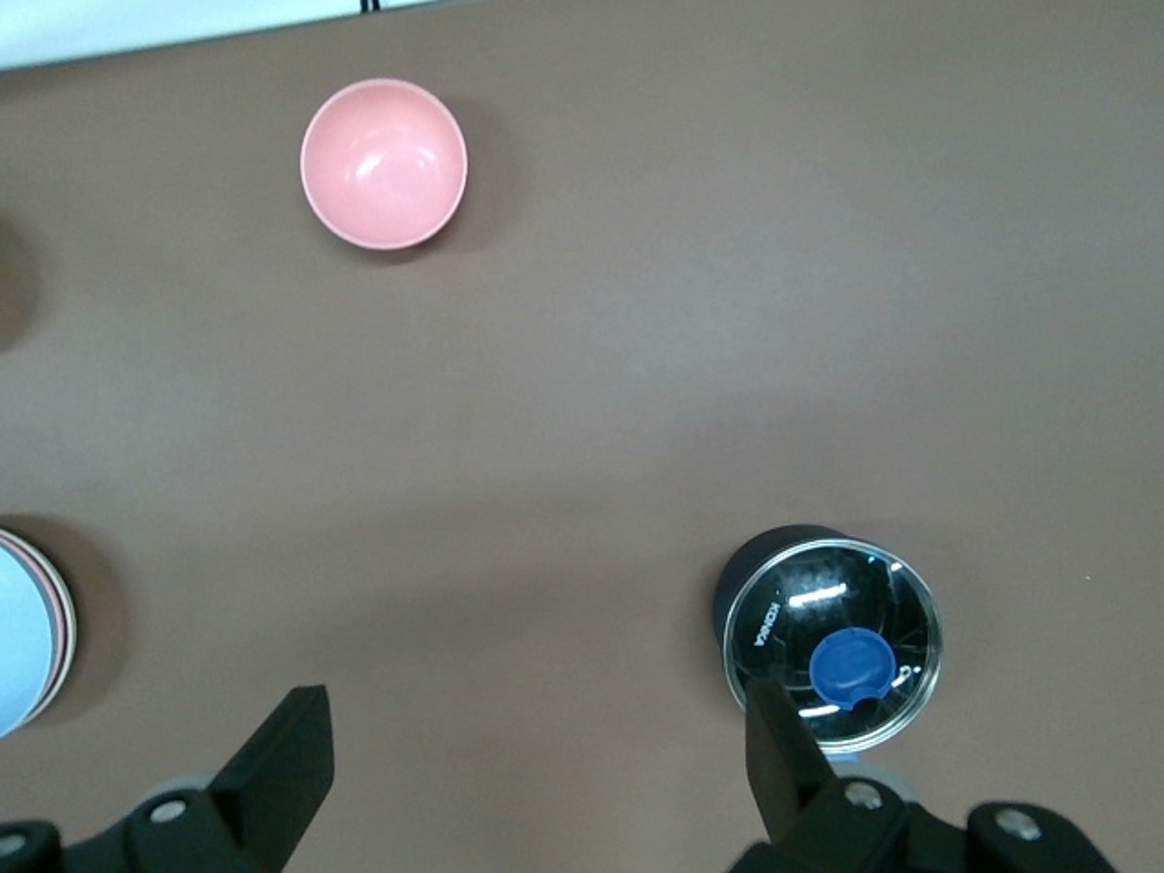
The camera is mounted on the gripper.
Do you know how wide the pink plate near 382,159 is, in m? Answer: Best guess: 0.138 metres.
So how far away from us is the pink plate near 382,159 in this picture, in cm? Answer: Roughly 61.6 centimetres from the viewpoint.
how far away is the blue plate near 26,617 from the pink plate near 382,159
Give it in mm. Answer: They're about 505 millimetres apart.
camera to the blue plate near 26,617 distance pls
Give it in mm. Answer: Somewhere near 604 millimetres.
